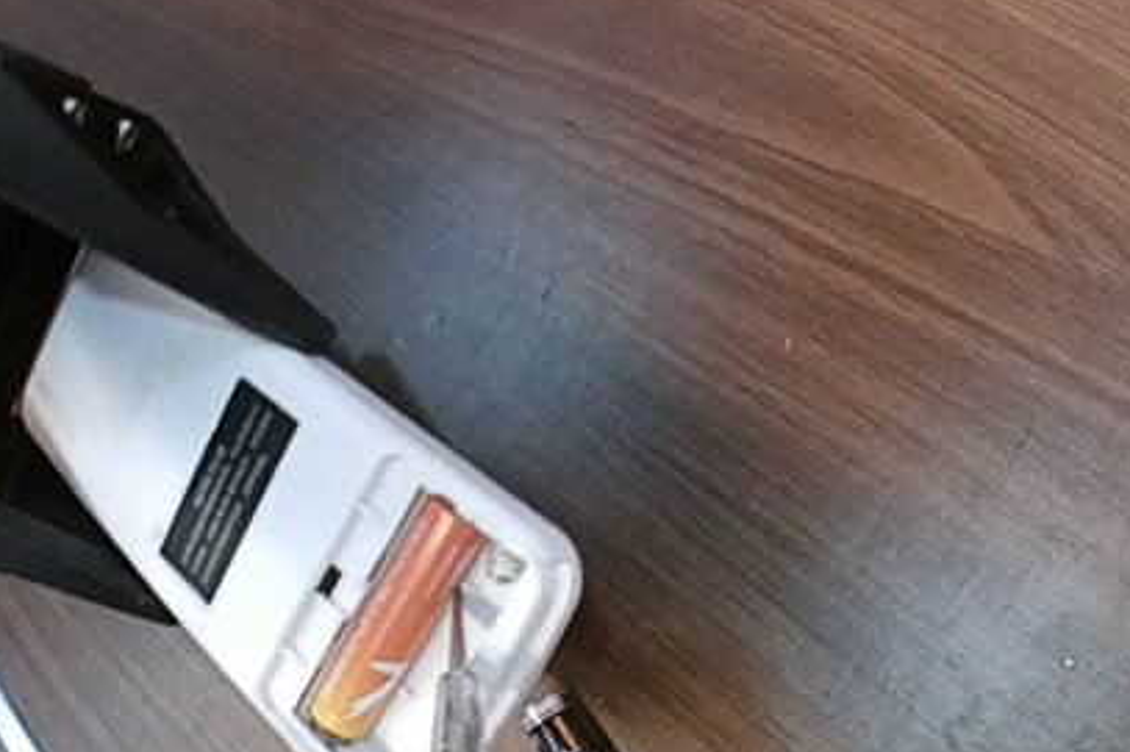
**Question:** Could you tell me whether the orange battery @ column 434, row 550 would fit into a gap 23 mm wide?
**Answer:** Yes

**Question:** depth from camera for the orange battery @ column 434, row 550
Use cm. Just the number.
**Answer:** 13.8

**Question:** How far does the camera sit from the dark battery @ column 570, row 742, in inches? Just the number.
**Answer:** 7.2

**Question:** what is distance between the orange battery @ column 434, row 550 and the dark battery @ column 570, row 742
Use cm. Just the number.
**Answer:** 7.2

